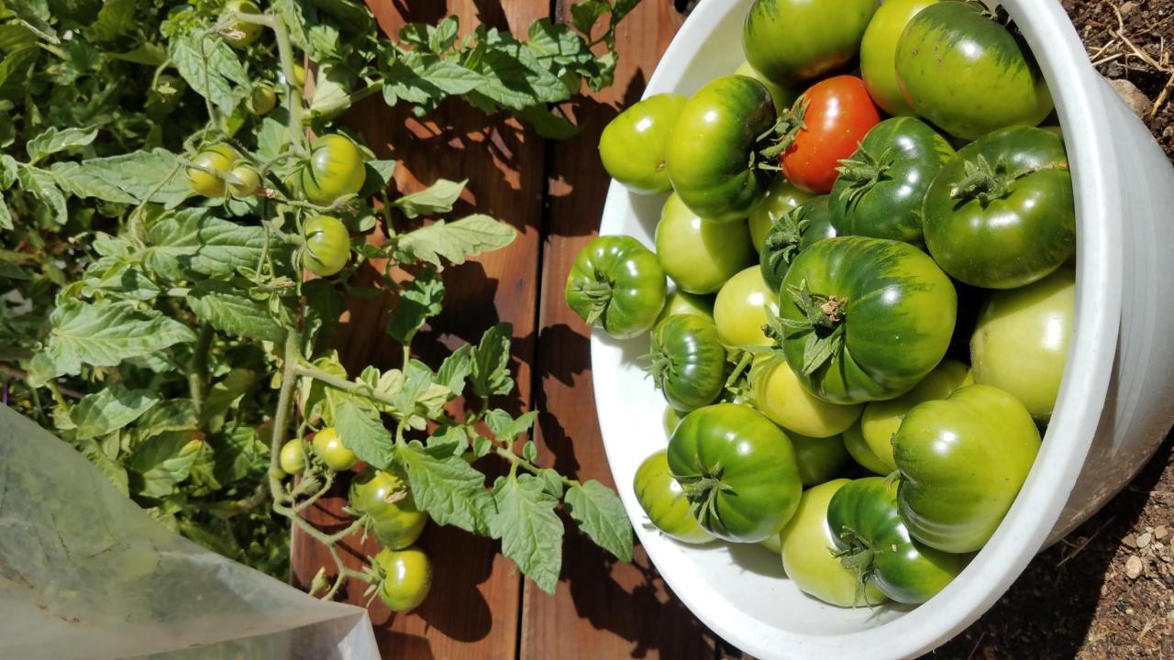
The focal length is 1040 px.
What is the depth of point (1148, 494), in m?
0.513
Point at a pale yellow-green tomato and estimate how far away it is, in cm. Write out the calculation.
Position in the image: (1026, 341)
Endpoints: (1013, 395), (1060, 268)
Size in pixels = sqrt((1060 - 1013)**2 + (395 - 268)**2) = 135 px
Physical size ~ 5.4 cm
Distance = focal length * physical size / size in pixels = 1040 * 5.4 / 135 = 41.6 cm
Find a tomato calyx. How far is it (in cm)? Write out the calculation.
Position in the image: (813, 325)
Endpoints: (805, 280), (814, 371)
Size in pixels = sqrt((814 - 805)**2 + (371 - 280)**2) = 91 px
Physical size ~ 3.9 cm
Distance = focal length * physical size / size in pixels = 1040 * 3.9 / 91 = 44.6 cm
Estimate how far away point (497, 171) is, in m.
0.626
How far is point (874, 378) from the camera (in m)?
0.427
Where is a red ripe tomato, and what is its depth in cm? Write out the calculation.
Position in the image: (826, 132)
Endpoints: (797, 187), (856, 78)
Size in pixels = sqrt((856 - 797)**2 + (187 - 78)**2) = 124 px
Physical size ~ 5.7 cm
Distance = focal length * physical size / size in pixels = 1040 * 5.7 / 124 = 47.8 cm
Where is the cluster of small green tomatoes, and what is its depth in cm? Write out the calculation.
Position in the image: (377, 516)
Endpoints: (315, 434), (426, 596)
Size in pixels = sqrt((426 - 315)**2 + (596 - 434)**2) = 196 px
Physical size ~ 10.7 cm
Distance = focal length * physical size / size in pixels = 1040 * 10.7 / 196 = 56.8 cm
